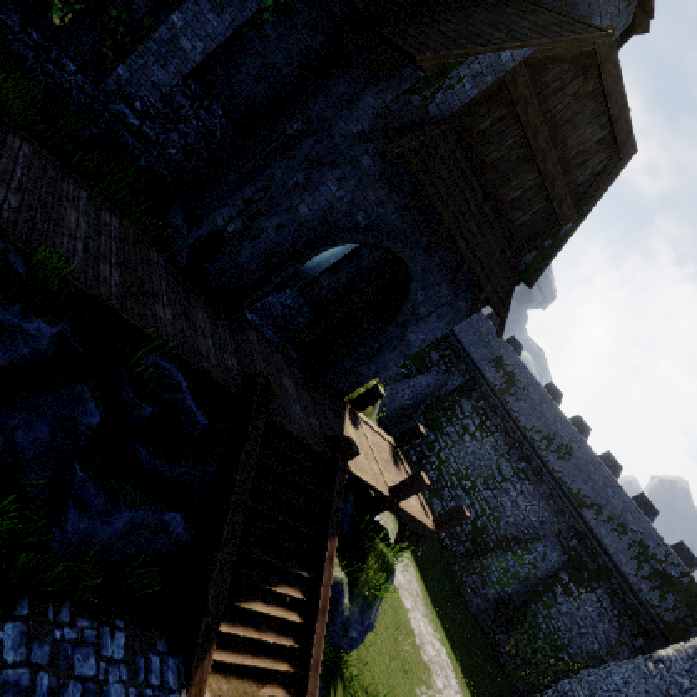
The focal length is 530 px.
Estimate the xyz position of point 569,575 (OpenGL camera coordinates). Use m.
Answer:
(11.49, -11.97, -31.10)

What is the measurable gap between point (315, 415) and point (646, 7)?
12.6m

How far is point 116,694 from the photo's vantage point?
21.5 feet

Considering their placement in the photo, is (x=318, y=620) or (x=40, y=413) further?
(x=318, y=620)

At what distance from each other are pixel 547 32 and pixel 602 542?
90.6 feet

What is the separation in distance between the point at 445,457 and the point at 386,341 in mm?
25284

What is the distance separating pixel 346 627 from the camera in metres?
12.1

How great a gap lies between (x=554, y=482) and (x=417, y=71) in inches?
1138

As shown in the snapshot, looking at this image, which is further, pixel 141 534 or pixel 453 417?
pixel 453 417

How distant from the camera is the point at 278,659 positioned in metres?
9.63

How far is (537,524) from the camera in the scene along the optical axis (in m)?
33.0

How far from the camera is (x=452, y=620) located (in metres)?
26.7

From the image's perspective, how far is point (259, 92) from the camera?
11361mm

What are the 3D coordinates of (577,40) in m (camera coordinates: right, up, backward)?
(4.06, 5.57, -9.85)

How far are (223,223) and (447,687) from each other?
1954 cm

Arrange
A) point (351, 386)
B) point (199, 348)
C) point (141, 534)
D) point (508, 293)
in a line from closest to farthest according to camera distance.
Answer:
point (141, 534), point (199, 348), point (508, 293), point (351, 386)

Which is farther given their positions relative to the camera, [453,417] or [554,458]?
[453,417]

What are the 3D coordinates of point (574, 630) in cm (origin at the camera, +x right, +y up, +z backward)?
(1119, -1421, -2986)

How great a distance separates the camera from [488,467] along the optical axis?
3590 centimetres

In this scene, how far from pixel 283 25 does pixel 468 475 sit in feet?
101

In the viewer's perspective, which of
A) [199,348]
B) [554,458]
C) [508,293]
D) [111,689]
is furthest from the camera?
[554,458]

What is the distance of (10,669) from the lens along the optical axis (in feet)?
18.2

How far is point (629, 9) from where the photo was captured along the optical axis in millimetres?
13557
